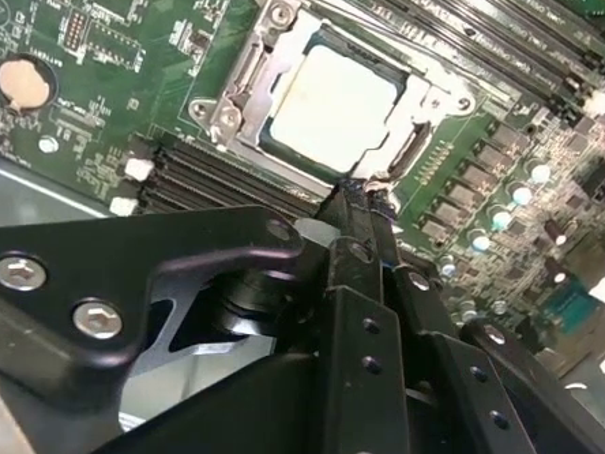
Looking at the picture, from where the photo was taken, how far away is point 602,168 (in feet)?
0.758

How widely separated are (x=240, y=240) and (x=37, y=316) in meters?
0.042

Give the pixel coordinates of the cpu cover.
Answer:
(409, 109)

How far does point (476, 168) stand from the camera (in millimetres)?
231

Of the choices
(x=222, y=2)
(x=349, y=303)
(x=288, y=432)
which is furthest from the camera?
(x=222, y=2)

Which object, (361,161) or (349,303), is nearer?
(349,303)

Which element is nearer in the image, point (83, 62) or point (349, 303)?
point (349, 303)

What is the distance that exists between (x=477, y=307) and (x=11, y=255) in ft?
0.800

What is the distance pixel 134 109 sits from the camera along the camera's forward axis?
22.9 cm

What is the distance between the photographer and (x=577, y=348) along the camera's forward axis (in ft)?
0.847

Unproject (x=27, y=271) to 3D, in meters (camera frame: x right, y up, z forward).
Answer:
(-0.036, -0.006, 0.072)

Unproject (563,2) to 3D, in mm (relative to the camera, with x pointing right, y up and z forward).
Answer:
(97, 84, 200)

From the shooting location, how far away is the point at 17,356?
66 mm

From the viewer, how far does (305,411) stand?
0.249 feet

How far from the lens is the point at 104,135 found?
0.772 ft

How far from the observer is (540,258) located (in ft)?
0.851

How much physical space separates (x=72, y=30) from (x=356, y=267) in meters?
0.164
